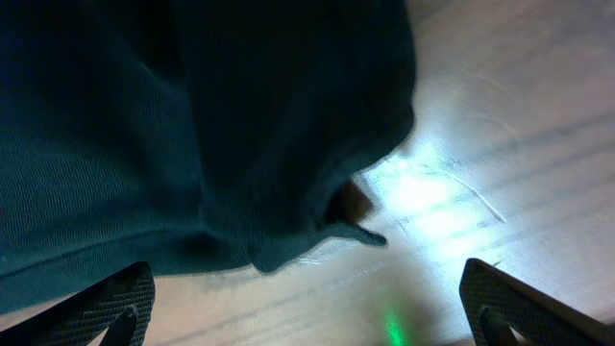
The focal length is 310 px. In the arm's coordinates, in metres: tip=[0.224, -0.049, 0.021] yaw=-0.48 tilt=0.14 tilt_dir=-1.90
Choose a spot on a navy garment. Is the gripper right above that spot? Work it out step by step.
Navy garment: at (199, 111)
Going straight down, the gripper lands at: (302, 206)
Error right in the image ≈ -0.032 m
Error up in the image ≈ 0.046 m
Image right, in the arm's axes = (cos(yaw), sin(yaw)) = (cos(-0.48), sin(-0.48)) = (0.887, -0.462)
Image up, in the arm's axes = (-sin(yaw), cos(yaw)) = (0.462, 0.887)
Move = error right * image right + error up * image up = -0.032 * (0.887, -0.462) + 0.046 * (0.462, 0.887) = (-0.007, 0.056) m
Goal = tip + move = (0.224, -0.049) + (-0.007, 0.056) = (0.217, 0.007) m
Distance to move = sqrt((-0.007)^2 + 0.056^2) = 0.056 m
Lined up (within 0.02 m)? 0.056 >= 0.02, so no
